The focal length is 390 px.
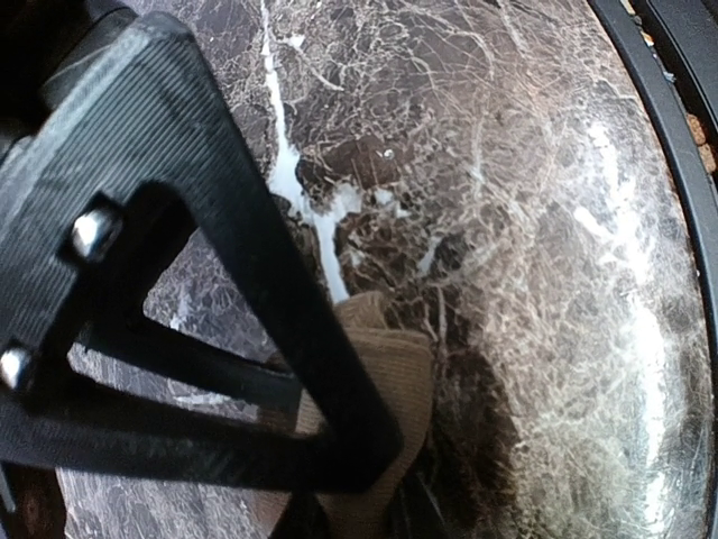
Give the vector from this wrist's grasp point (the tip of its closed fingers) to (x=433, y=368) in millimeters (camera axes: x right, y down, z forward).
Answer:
(20, -26, 6)

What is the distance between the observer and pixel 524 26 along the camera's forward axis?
91mm

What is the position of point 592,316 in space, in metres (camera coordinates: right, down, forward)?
(0.058, 0.011, 0.079)

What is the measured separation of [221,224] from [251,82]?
4.69 inches

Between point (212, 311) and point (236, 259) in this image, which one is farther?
point (212, 311)

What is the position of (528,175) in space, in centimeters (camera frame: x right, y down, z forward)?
(4.6, -2.4, 8.9)

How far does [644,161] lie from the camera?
0.245 feet

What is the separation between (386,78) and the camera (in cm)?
11.1

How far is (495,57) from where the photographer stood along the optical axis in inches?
3.75

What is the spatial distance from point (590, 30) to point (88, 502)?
35.1 cm

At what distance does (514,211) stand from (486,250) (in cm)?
1.2

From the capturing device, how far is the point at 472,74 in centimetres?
9.8

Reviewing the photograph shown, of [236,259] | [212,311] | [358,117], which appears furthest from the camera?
[212,311]

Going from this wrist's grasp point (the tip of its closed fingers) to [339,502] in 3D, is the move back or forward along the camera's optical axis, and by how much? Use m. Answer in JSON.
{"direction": "back", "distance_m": 0.022}

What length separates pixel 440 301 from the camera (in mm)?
97

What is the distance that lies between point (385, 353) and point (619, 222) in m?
0.065

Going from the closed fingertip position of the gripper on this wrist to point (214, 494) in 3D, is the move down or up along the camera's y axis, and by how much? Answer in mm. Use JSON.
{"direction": "down", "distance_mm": 37}

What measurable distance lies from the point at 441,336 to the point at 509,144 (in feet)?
0.176

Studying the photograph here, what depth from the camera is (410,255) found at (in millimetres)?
103

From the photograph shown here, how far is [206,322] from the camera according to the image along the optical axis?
5.37 inches

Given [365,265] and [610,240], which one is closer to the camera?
[610,240]

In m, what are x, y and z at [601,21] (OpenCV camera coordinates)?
(0.074, -0.073, 0.080)

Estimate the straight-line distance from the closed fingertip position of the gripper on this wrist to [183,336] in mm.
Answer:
58

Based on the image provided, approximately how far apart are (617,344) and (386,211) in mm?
71

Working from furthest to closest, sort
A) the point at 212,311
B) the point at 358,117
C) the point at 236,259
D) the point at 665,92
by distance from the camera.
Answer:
the point at 212,311
the point at 358,117
the point at 665,92
the point at 236,259

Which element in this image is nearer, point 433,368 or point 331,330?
point 331,330

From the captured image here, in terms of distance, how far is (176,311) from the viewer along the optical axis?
146 millimetres
